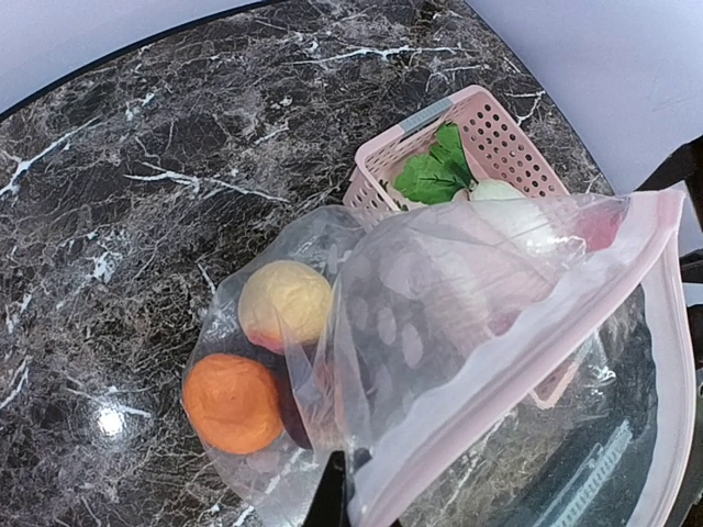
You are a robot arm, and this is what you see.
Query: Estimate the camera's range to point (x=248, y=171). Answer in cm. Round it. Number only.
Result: 37
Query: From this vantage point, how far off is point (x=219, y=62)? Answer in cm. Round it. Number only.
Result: 39
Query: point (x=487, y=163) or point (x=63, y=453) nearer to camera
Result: point (x=63, y=453)
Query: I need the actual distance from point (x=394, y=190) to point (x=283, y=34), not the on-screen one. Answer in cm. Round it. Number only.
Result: 26
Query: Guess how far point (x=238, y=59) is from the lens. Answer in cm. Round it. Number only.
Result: 40
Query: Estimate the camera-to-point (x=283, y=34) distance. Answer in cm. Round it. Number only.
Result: 43
